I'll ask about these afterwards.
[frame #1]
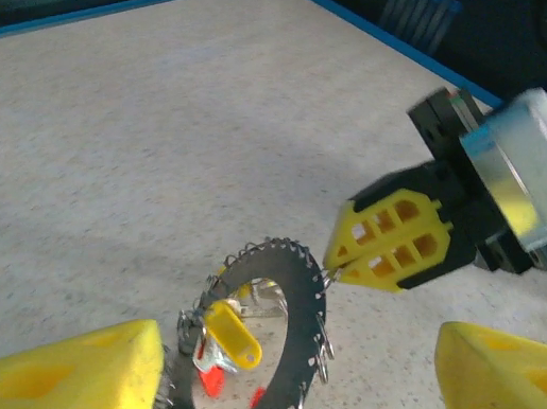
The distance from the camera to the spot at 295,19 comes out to 70.8 centimeters.
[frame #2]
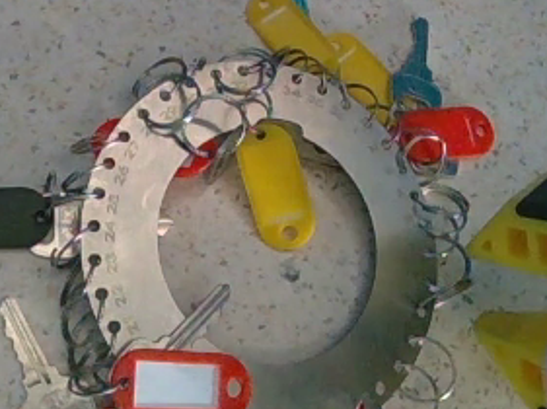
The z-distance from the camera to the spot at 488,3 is 36.3 centimeters.
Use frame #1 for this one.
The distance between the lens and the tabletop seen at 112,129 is 44.3 centimeters.
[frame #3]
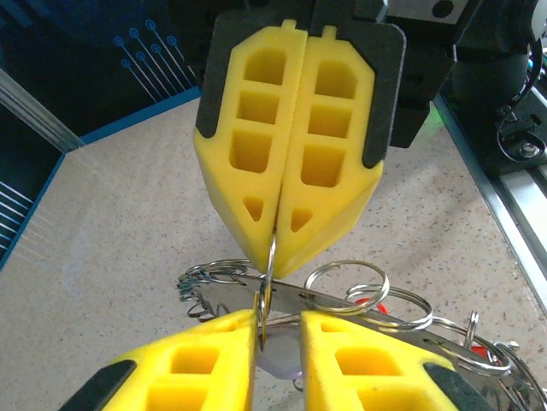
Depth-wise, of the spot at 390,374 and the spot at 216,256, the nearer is the spot at 390,374.
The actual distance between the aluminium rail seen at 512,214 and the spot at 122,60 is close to 67.9 centimeters.
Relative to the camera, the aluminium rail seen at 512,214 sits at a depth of 27.0 centimeters.
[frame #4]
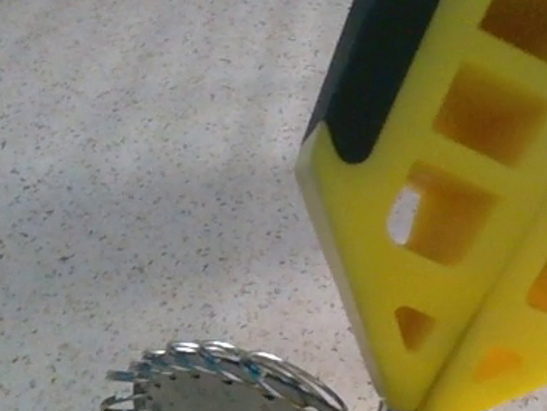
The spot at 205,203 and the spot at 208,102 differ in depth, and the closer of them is the spot at 205,203.
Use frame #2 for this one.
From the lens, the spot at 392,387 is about 28.0 centimeters away.
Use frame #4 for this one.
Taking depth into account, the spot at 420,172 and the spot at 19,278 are 27.3 centimeters apart.
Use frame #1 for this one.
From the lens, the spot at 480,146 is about 12.7 centimeters away.
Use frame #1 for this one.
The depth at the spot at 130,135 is 44.2 centimeters.
